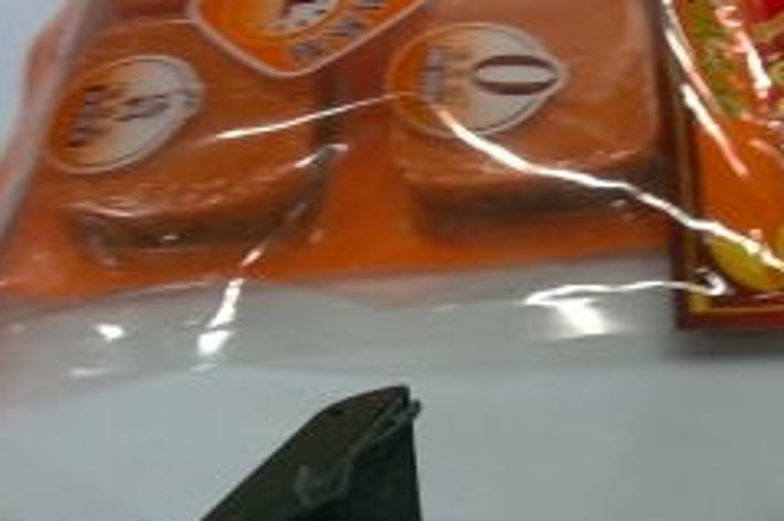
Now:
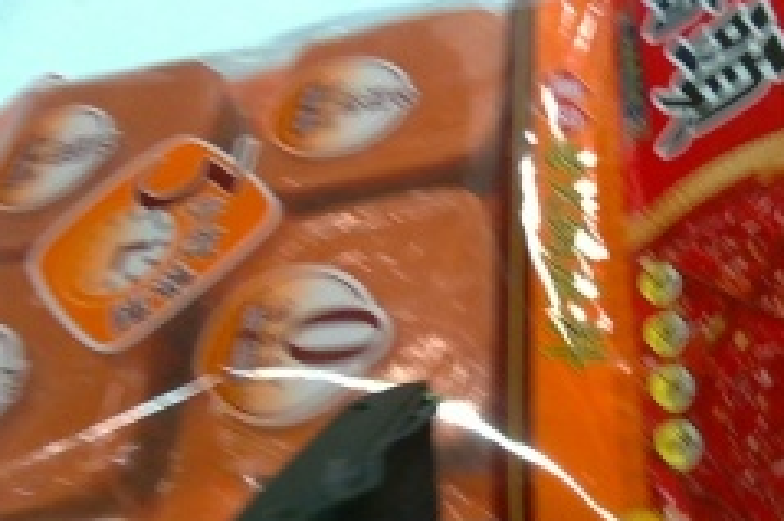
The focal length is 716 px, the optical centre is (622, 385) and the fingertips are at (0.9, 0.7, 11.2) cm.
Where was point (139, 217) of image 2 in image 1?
out of view
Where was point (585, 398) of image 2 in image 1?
[734, 142]
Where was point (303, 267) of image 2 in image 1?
[476, 24]
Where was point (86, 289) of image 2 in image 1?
[258, 32]
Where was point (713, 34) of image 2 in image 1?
out of view
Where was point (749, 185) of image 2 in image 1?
out of view
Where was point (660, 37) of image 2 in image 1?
out of view
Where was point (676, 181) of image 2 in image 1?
out of view
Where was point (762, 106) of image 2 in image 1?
out of view
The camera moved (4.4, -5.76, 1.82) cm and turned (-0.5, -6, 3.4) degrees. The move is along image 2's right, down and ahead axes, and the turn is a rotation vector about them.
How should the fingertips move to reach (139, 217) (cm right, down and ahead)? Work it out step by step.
In image 1: out of view, so can't triangulate
Depth by eye: about 16.7 cm
Right of the camera: about -11.4 cm
Down from the camera: about -4.0 cm
From the fingertips = (right, down, depth) - fingertips = (-11.4, -4.0, 16.7) - (0.9, 0.7, 11.2) = (-12.3, -4.7, 5.5) cm
Would the fingertips close on that exact spot? no
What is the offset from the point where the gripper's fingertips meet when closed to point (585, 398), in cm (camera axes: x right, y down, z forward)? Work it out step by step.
In image 1: (734, 142)
Lens distortion: small
With the camera's turn undone = (734, 142) rotated by (0.5, 6, -3.4) degrees = (797, 121)
Shift in y = 121 - 398 = -277 px
Pixels from centre = 121 - 385 = -264 px
Depth = (focal length * move down - pixels from centre * move ahead) / shift = (716 * (-5.76) - (-264) * 1.82) / (-277) = (-4124.16 - (-480.48)) / (-277) = -3643.68 / (-277) = 13.2 cm
Right of the camera = (x - centre x) * depth / focal length = (585 - 622) * 13.2 / 716 = -0.7 cm
Down from the camera = (y - centre y) * depth / focal length = (398 - 385) * 13.2 / 716 = 0.2 cm
From the fingertips = (right, down, depth) - fingertips = (-0.7, 0.2, 13.2) - (0.9, 0.7, 11.2) = (-1.6, -0.5, 2.0) cm
Would the fingertips close on that exact spot? no
